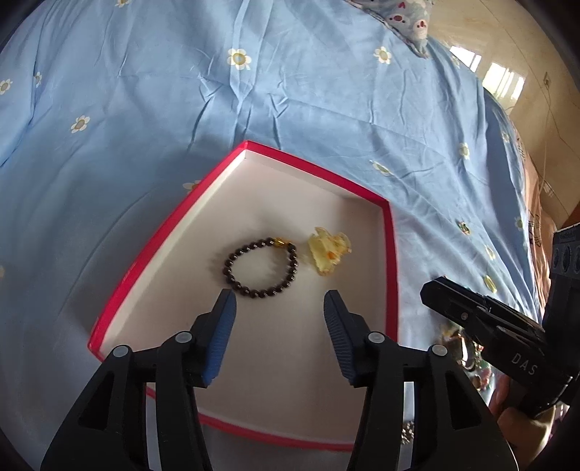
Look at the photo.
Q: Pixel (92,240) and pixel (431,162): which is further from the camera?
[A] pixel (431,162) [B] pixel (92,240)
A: A
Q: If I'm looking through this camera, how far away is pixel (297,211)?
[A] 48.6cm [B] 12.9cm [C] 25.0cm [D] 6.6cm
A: C
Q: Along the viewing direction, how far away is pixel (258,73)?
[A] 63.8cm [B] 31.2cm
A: B
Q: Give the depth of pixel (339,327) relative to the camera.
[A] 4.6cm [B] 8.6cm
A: B
